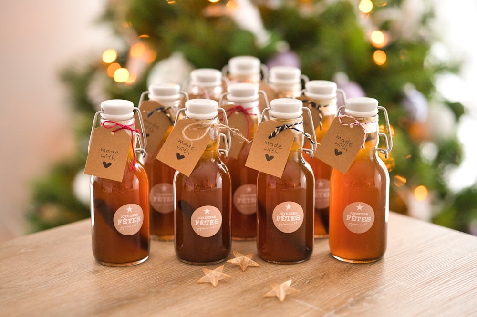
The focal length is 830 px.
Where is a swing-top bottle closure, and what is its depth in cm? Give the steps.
Pixel: (370, 113)
Endpoints: (351, 97), (392, 148)
Span in the image = sqrt((392 - 351)^2 + (148 - 97)^2) = 65 px
Actual span ≈ 5.8 cm
Distance from the camera = focal length * actual span / span in the image = 830 * 5.8 / 65 = 74.1 cm
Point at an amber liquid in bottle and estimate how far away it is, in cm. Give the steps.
Pixel: (197, 202)
Endpoints: (198, 263), (215, 119)
Span in the image = sqrt((215 - 198)^2 + (263 - 119)^2) = 145 px
Actual span ≈ 13.2 cm
Distance from the camera = focal length * actual span / span in the image = 830 * 13.2 / 145 = 75.6 cm
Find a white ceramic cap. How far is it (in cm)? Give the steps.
Pixel: (201, 108)
Endpoints: (185, 108), (216, 109)
Span in the image = sqrt((216 - 185)^2 + (109 - 108)^2) = 31 px
Actual span ≈ 2.8 cm
Distance from the camera = focal length * actual span / span in the image = 830 * 2.8 / 31 = 75.0 cm
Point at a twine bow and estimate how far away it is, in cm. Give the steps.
Pixel: (124, 127)
Endpoints: (114, 121), (135, 163)
Span in the image = sqrt((135 - 114)^2 + (163 - 121)^2) = 47 px
Actual span ≈ 4.2 cm
Distance from the camera = focal length * actual span / span in the image = 830 * 4.2 / 47 = 74.2 cm
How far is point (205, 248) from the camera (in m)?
0.757
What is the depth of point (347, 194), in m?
0.751
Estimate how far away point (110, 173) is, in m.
0.727
